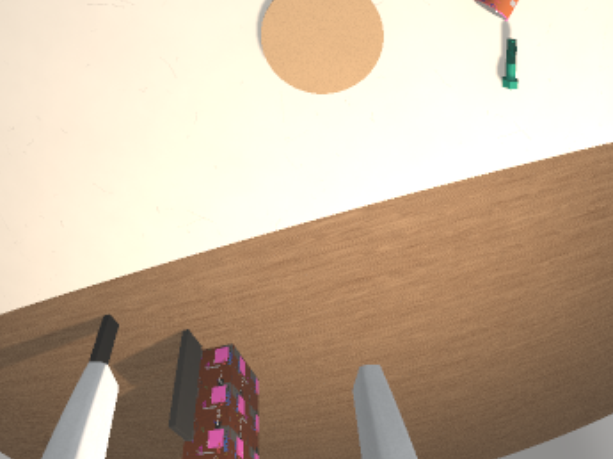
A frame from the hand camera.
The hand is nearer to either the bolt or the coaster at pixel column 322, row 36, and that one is the coaster.
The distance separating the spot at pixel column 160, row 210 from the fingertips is 12 inches.
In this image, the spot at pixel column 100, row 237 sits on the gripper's left.
